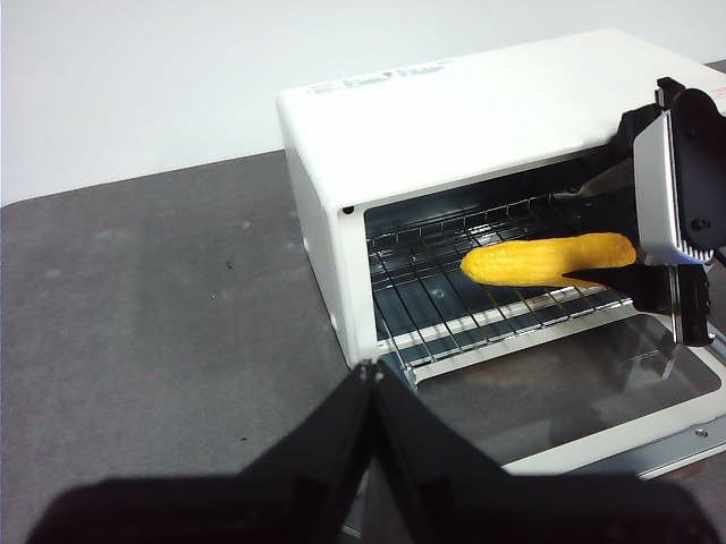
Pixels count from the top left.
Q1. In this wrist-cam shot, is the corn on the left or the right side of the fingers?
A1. right

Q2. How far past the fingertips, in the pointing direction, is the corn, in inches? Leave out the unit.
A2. 10.5

